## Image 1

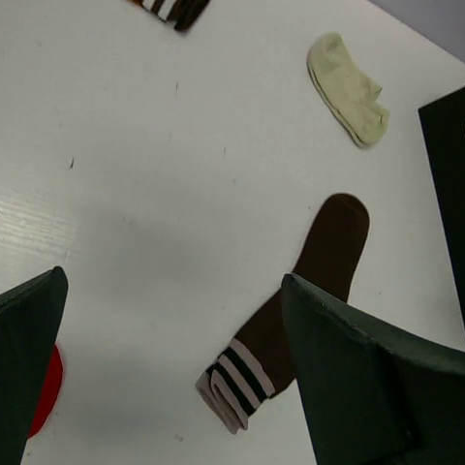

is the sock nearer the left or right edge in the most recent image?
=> right
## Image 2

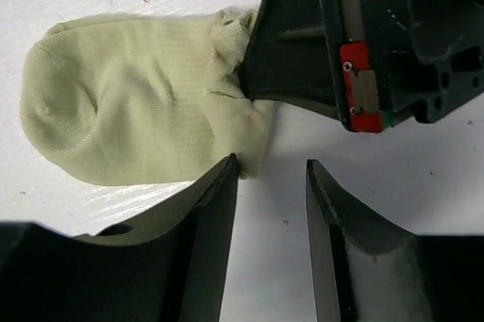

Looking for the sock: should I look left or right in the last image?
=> left
